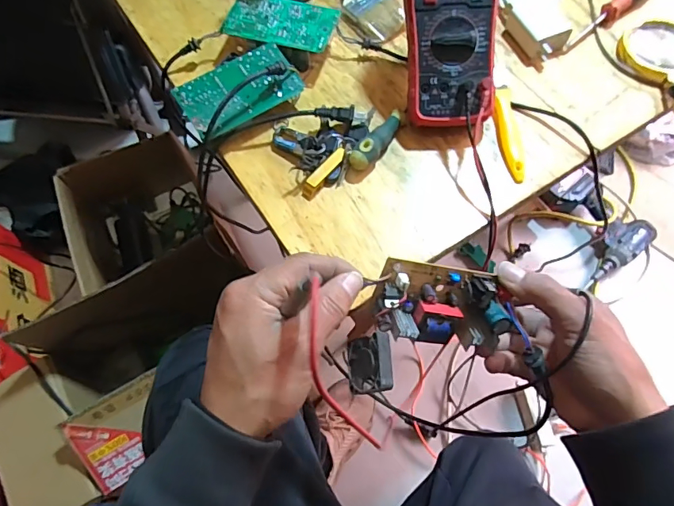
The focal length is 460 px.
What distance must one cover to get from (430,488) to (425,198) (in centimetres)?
44.9

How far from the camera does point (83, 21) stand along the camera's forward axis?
79.3 centimetres

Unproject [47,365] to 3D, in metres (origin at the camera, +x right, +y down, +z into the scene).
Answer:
(-0.421, 0.164, 0.677)

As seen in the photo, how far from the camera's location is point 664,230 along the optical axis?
1.028m

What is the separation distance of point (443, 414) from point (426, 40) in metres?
0.689

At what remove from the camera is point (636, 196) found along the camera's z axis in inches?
41.78

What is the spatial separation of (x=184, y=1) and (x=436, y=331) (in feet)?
1.775

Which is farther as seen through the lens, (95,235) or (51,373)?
(95,235)

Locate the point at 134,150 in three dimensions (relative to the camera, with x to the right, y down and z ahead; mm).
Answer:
(-446, -225, 1041)

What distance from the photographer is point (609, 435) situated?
0.959ft

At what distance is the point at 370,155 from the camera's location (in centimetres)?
47.0

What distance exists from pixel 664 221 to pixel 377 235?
0.917 m

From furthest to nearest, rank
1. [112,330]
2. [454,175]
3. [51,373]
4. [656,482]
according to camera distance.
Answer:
[112,330] > [51,373] > [454,175] > [656,482]

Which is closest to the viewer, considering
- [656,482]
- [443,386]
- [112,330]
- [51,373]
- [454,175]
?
[656,482]

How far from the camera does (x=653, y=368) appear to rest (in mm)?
1060

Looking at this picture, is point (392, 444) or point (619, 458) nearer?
point (619, 458)

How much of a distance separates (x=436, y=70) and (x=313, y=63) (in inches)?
6.26

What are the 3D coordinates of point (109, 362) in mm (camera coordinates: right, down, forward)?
(-399, 194, 813)

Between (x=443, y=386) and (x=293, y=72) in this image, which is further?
(x=443, y=386)

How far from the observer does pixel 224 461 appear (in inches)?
10.00

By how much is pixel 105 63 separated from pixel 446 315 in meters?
0.814

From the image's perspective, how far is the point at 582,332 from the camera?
0.961 ft

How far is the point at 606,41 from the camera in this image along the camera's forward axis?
53.9 cm
